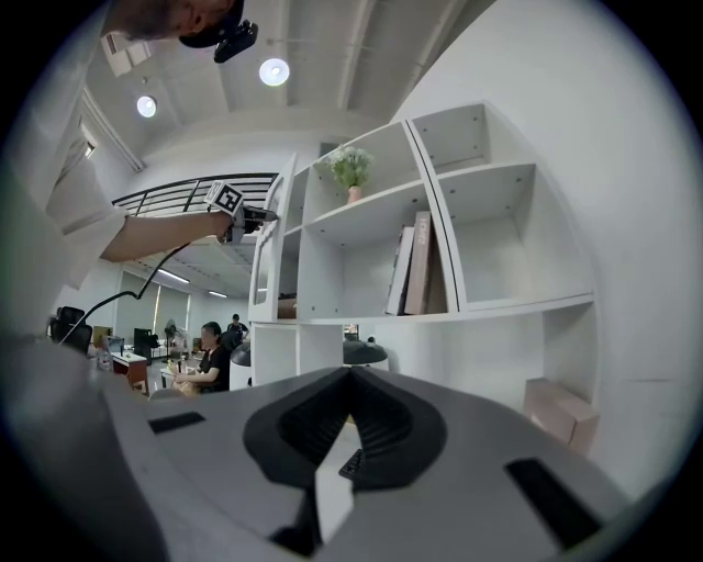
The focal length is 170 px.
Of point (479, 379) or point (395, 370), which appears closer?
point (479, 379)

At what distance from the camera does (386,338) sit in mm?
1595

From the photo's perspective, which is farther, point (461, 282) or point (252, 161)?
point (252, 161)

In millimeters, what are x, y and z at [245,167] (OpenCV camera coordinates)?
(-1965, -2154, 2365)

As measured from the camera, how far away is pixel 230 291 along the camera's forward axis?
4601 mm

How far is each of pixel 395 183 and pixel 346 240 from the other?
0.34m

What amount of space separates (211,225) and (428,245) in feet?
1.79

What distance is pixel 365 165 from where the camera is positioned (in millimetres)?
517

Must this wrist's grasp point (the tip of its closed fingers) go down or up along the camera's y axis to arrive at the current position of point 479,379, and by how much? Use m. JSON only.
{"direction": "down", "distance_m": 0.361}

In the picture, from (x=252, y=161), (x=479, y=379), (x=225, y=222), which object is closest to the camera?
(x=225, y=222)

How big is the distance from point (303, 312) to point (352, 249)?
1.130 ft

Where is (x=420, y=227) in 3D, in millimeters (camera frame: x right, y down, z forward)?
(174, -144, 395)

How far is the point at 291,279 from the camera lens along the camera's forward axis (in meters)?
0.78

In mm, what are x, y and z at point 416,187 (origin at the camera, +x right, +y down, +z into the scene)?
(158, -237, 356)

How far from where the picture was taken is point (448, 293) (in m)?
0.28

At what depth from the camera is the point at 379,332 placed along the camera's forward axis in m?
1.77

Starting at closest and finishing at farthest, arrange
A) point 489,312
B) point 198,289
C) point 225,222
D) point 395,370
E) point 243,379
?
point 489,312 → point 225,222 → point 243,379 → point 395,370 → point 198,289

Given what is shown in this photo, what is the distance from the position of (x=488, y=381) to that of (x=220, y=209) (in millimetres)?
1062

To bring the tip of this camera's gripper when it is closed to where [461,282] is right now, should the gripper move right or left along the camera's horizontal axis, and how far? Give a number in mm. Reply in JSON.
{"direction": "right", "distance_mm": 206}

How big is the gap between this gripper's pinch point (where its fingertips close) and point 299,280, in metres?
0.41

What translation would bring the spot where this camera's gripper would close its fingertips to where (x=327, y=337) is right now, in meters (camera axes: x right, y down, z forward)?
(-0.077, 0.132, 0.446)

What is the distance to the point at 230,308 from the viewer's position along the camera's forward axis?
4.98 meters

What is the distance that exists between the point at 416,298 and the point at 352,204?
304 mm

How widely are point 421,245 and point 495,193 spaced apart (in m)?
0.27

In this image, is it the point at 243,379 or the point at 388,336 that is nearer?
the point at 243,379

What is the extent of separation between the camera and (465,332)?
69.2 cm

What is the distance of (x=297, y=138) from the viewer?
2.77 meters
